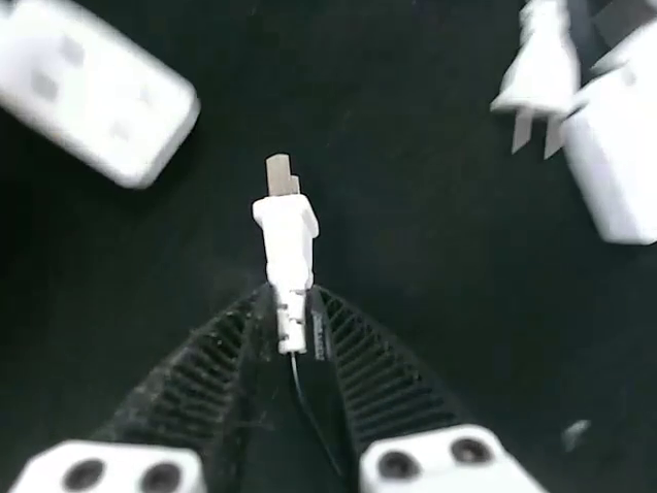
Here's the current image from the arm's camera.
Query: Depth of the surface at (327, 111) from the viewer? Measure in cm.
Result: about 15.0 centimeters
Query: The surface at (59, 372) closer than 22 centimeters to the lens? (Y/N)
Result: Y
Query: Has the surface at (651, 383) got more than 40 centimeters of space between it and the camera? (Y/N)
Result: N
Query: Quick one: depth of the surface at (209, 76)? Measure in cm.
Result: about 14.3 centimeters
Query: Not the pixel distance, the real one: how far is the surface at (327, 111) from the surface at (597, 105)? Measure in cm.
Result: about 9.0 centimeters
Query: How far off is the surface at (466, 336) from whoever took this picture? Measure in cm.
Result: about 16.8 centimeters
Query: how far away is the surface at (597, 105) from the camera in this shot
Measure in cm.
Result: about 15.7 centimeters
